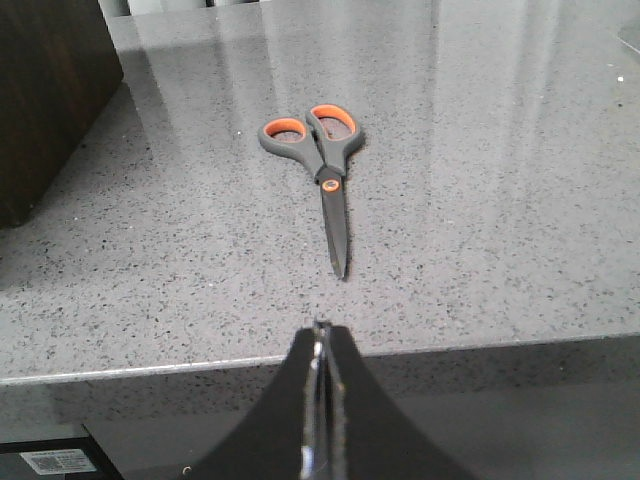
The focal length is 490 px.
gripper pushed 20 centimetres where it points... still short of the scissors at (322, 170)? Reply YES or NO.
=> YES
